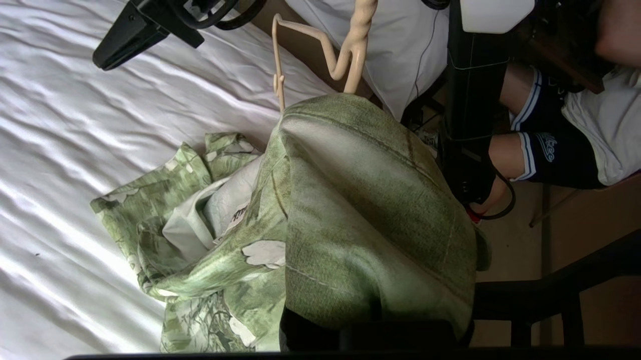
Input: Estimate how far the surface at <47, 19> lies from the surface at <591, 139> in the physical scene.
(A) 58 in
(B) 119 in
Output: (A) 58 in
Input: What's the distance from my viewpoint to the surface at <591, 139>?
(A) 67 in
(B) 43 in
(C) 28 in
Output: (B) 43 in
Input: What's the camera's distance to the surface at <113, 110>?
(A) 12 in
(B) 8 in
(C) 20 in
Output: (C) 20 in
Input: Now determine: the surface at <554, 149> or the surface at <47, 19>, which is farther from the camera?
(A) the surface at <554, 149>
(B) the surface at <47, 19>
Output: (A) the surface at <554, 149>
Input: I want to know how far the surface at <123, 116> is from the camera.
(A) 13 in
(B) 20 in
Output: (B) 20 in
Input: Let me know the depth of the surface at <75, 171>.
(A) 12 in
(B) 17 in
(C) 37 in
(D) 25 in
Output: (B) 17 in
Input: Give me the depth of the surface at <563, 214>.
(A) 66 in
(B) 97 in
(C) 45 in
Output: (A) 66 in
